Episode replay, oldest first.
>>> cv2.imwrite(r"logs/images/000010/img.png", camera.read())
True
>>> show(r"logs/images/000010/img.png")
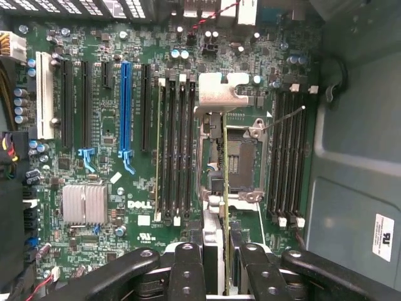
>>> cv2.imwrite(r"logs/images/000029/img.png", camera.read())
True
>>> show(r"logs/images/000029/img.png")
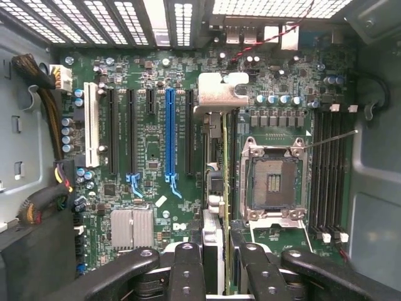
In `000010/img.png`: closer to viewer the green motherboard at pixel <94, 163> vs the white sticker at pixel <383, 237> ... The white sticker.
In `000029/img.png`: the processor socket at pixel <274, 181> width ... 7.8 cm.
